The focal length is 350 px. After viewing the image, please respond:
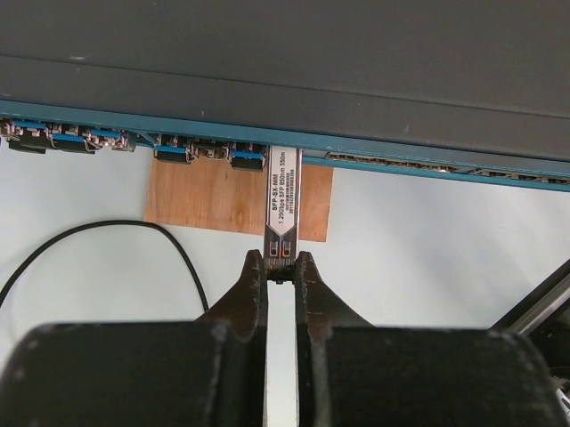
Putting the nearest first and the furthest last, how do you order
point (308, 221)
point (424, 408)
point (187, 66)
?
1. point (424, 408)
2. point (187, 66)
3. point (308, 221)

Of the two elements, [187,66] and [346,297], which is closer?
[187,66]

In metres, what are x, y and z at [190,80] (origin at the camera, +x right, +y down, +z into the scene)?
(-0.035, -0.049, 0.124)

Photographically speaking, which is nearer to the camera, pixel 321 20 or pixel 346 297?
pixel 321 20

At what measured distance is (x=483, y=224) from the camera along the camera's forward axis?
45.6cm

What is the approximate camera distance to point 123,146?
134mm

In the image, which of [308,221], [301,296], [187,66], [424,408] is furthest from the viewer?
[308,221]

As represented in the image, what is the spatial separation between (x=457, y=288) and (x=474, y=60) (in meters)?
0.389

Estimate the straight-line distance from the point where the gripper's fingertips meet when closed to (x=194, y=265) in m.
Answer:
0.299

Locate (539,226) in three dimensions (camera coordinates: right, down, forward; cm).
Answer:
(33.7, 1.4, 46.3)

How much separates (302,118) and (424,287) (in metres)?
0.386

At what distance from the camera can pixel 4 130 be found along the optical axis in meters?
0.131

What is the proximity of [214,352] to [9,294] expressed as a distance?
49.7cm

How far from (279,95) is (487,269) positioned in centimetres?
43.9

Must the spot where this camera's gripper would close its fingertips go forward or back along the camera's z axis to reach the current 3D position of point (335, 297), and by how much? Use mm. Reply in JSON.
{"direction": "back", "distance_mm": 57}

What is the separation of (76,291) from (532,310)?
58.2 cm

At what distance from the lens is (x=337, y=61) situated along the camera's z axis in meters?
0.126

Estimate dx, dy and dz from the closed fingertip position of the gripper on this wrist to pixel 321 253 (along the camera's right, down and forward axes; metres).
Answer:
(0.044, 0.030, 0.288)

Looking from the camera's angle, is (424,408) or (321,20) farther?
(321,20)

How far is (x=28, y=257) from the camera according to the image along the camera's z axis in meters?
0.404

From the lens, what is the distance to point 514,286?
458 millimetres

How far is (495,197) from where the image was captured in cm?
45.9

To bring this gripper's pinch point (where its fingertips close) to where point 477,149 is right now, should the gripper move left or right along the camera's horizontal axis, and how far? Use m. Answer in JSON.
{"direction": "right", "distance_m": 0.072}

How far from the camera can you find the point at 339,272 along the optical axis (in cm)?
43.9

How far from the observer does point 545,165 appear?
12.8cm

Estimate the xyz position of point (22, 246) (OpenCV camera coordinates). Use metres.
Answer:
(-0.314, 0.036, 0.407)
